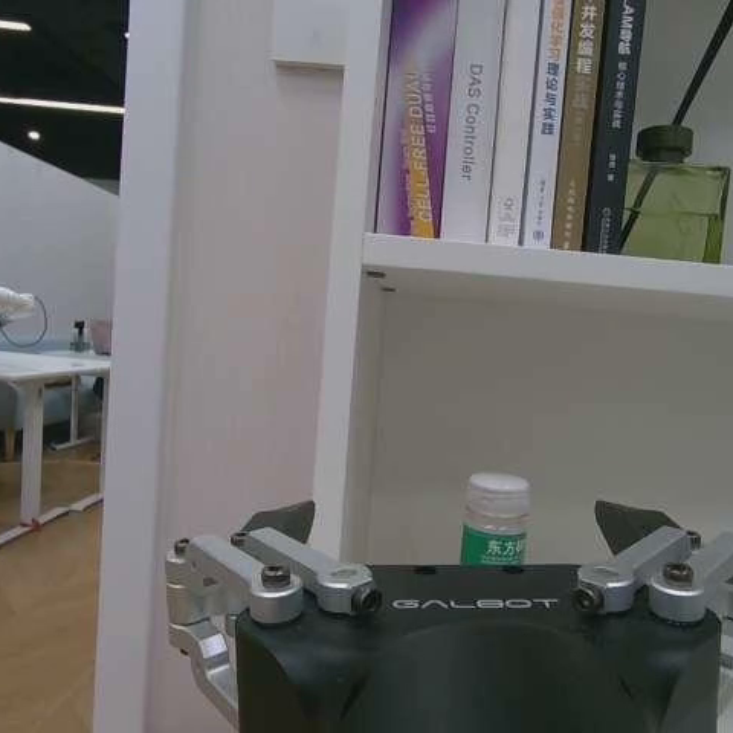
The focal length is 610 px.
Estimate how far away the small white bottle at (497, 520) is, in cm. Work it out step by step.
Physical size ≈ 3.8 cm
Opposite edges: (464, 518), (526, 522)
Size in the image = sqrt((526 - 464)^2 + (522 - 518)^2) = 62 px
Depth = focal length * physical size / size in the image = 610 * 3.8 / 62 = 37.4 cm
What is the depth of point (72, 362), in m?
3.201
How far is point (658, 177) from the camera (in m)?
0.450
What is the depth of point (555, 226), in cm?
38.9
